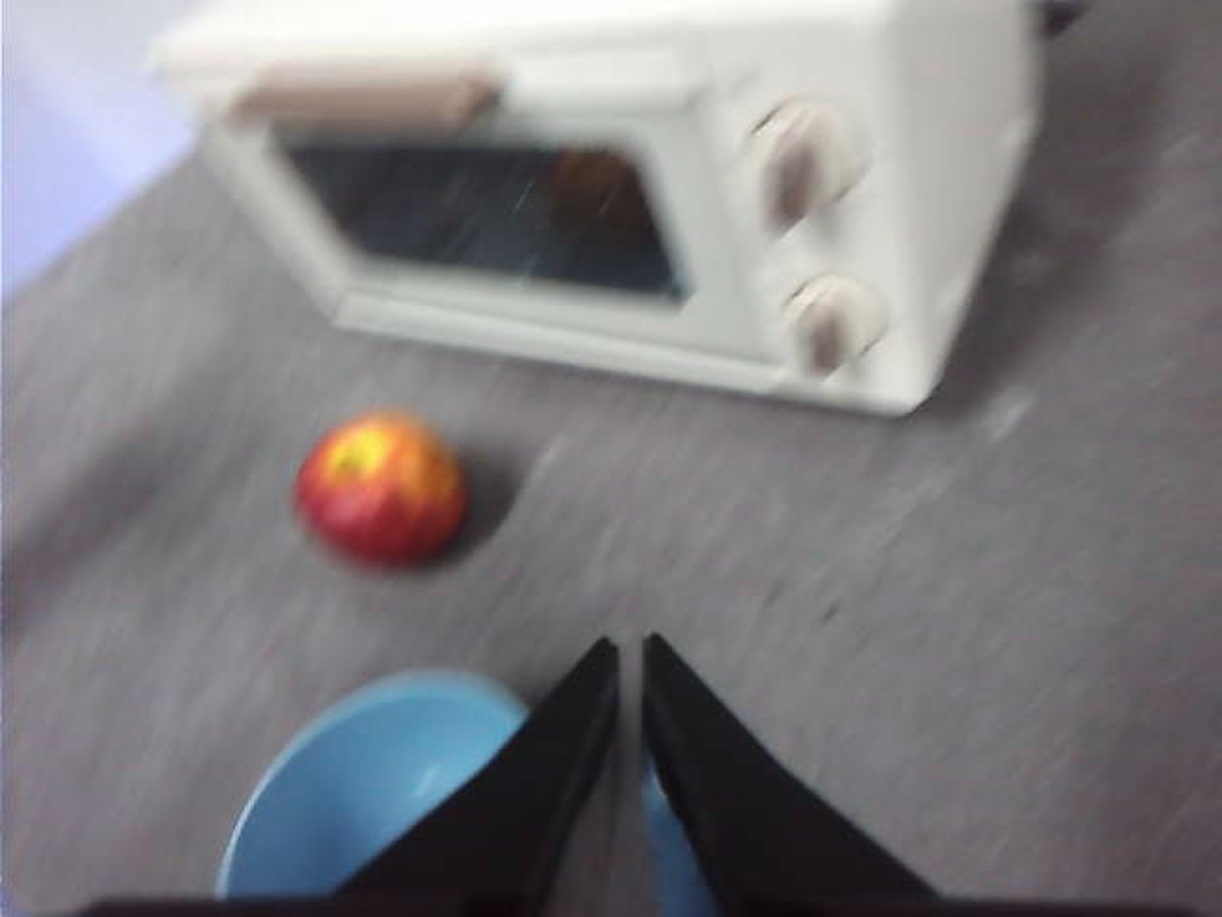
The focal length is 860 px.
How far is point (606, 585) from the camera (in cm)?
38.7
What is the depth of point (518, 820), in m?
0.076
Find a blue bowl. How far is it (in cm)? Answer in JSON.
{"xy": [405, 740], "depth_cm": 33.1}
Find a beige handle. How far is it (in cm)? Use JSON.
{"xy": [337, 100], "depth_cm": 34.7}
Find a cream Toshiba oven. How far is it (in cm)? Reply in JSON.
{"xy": [739, 195], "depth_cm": 31.6}
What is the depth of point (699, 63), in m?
0.279
